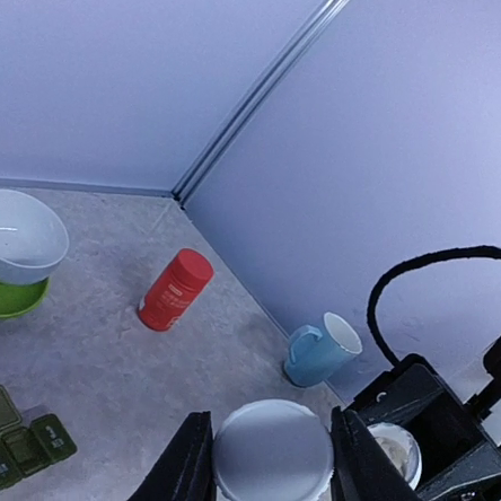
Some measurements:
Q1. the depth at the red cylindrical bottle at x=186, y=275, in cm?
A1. 45.6

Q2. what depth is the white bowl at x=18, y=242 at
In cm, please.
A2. 39.3

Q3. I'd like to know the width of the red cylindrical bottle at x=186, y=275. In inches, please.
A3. 2.0

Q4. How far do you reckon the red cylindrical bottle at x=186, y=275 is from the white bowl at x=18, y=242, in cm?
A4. 20.3

